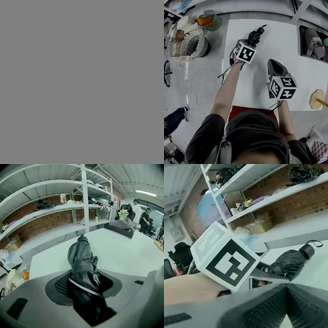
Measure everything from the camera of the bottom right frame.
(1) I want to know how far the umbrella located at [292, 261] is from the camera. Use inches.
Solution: 10.2
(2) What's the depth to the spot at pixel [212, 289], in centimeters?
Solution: 18.2
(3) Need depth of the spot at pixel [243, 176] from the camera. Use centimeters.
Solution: 119.8
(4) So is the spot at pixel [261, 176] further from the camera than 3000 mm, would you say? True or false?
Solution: false
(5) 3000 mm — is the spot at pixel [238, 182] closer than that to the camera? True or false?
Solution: true
